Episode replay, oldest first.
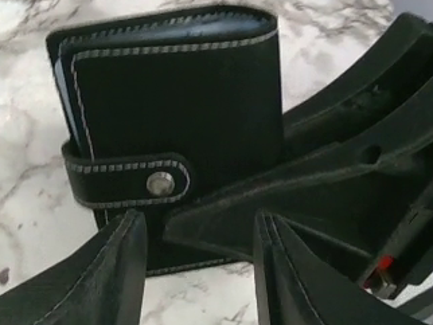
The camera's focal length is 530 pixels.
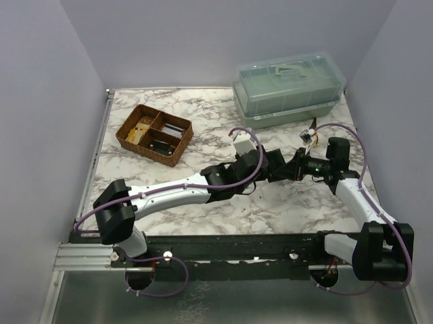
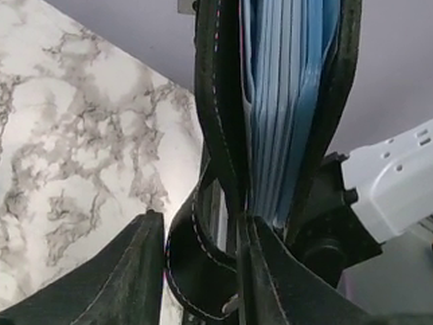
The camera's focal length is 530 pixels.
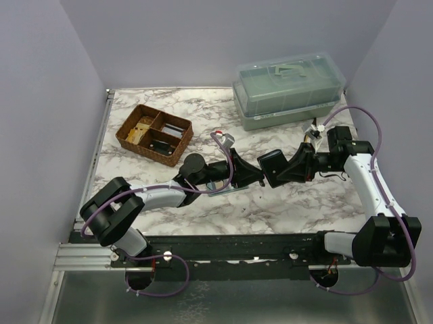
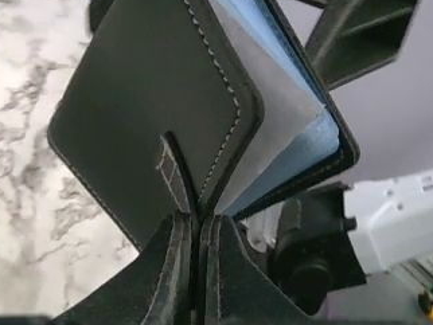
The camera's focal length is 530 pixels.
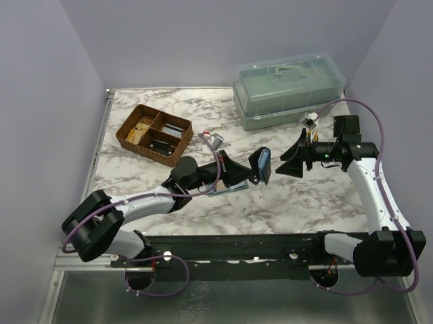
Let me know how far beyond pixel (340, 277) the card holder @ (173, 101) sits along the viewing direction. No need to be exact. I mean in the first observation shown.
3 in
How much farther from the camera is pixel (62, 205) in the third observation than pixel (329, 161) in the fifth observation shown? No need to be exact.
11 in
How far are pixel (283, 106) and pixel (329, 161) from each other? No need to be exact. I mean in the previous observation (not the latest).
1 in
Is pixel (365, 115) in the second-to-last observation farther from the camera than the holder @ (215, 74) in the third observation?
Yes
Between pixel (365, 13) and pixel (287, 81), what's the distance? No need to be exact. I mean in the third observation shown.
22 in
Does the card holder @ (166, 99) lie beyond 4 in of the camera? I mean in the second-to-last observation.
Yes
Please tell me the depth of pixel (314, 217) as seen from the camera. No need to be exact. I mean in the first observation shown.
8 in
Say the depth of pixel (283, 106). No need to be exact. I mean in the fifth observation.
5 in
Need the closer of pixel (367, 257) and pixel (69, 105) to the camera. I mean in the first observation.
Pixel (69, 105)
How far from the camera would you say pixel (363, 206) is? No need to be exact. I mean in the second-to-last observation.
16 in
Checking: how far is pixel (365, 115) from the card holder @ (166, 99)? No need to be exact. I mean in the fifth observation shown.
23 in
